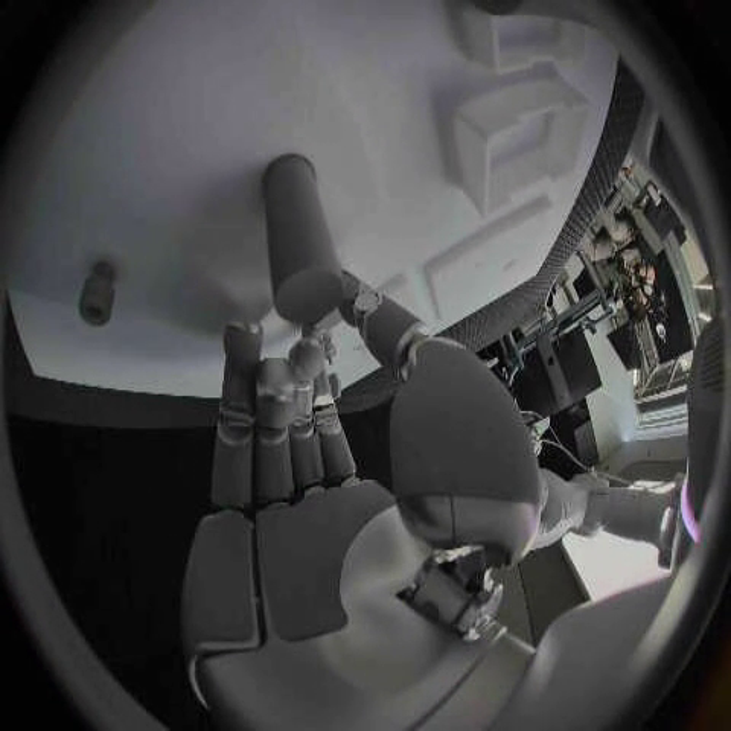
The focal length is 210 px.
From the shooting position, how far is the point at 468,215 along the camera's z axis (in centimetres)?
10.5

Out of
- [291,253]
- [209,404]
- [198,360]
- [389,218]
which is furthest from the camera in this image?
[209,404]

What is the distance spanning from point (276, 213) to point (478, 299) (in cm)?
24.6

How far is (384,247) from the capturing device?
0.110 m

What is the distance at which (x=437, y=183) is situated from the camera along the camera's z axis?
0.266 ft

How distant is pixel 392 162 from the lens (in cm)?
6.7

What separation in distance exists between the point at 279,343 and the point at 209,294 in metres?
0.070

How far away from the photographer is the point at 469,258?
0.441ft

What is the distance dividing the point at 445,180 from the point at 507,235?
83 mm

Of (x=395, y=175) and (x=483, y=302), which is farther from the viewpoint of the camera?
(x=483, y=302)

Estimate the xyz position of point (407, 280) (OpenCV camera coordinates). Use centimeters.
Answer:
(3.4, -5.0, 14.6)

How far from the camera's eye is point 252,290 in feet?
0.318

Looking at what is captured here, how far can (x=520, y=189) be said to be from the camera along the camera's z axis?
0.073 meters

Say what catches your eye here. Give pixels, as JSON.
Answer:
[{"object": "small peg", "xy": [99, 288]}]

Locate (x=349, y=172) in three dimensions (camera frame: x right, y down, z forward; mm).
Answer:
(-5, -59, 66)

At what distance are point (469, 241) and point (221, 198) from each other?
0.147 m

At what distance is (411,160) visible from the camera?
6.8cm

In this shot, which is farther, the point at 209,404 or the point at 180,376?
the point at 209,404
